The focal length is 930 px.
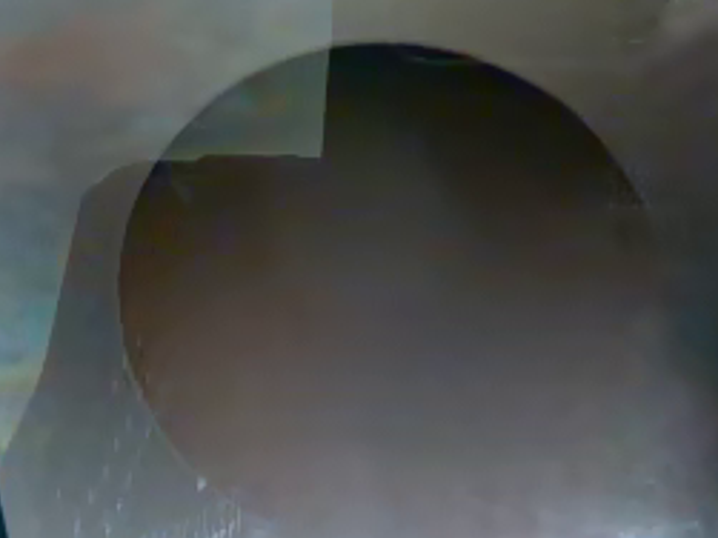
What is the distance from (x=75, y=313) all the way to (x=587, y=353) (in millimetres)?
44

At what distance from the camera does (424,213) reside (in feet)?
0.25

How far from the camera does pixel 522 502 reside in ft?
0.27

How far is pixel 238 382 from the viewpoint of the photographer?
0.08m

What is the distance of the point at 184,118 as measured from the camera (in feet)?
0.24

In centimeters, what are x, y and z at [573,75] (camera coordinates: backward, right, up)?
(-7.1, 1.7, 1.5)

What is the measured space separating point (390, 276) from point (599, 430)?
0.076 ft

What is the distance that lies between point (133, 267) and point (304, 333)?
1.5 centimetres

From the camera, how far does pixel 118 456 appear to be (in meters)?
0.09

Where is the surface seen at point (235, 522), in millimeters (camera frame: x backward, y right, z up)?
(-86, -11, -23)

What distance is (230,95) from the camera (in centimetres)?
7.4

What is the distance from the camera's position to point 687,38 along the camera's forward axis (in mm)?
69

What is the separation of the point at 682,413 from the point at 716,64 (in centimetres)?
3.0

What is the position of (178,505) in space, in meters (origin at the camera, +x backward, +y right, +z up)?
(-0.086, -0.016, -0.021)

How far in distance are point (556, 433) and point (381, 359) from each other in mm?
17

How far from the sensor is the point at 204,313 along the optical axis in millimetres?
80

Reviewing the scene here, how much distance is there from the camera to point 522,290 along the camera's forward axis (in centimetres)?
7.7
